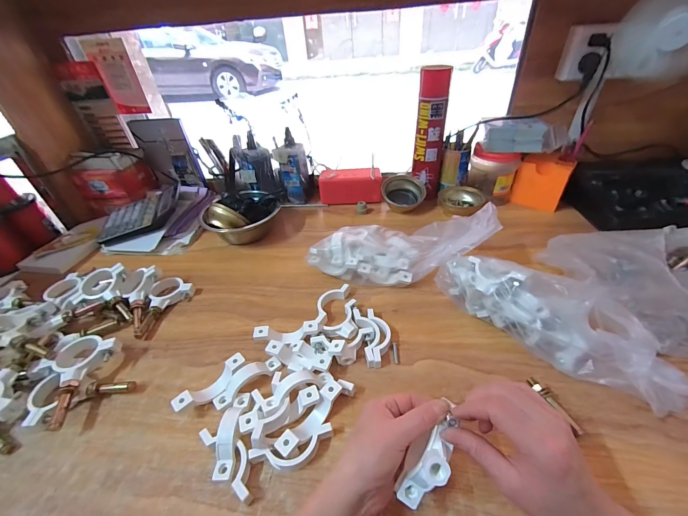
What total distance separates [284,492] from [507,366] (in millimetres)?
295

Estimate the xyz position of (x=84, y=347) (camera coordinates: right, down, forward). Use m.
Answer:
(-0.379, 0.131, 0.433)

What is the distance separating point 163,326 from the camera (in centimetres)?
47.2

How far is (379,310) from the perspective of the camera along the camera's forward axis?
46.8 centimetres

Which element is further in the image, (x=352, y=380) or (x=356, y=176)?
(x=356, y=176)

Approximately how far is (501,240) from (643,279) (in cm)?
23.5

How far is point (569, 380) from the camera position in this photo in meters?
0.36

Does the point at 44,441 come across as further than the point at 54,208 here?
No

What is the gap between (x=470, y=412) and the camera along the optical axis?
0.23 metres

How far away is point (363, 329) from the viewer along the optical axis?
0.42 metres

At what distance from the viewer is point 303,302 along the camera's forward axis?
50.3 centimetres

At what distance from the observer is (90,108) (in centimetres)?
71.0

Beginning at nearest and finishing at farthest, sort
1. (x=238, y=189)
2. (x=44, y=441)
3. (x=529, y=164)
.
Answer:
(x=44, y=441)
(x=529, y=164)
(x=238, y=189)

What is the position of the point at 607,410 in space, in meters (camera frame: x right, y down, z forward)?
(0.298, 0.173, 0.336)

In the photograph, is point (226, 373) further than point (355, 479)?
Yes

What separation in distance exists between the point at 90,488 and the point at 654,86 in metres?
1.10

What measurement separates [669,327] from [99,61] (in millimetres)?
1123

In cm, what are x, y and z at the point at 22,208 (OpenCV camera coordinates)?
(-71.2, -10.9, 65.8)

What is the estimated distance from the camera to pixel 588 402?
34.5 cm

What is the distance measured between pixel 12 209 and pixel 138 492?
700mm

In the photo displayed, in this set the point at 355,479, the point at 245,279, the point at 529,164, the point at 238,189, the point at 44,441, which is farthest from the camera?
the point at 238,189

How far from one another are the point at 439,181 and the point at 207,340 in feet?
1.94

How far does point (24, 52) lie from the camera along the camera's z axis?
0.61 meters
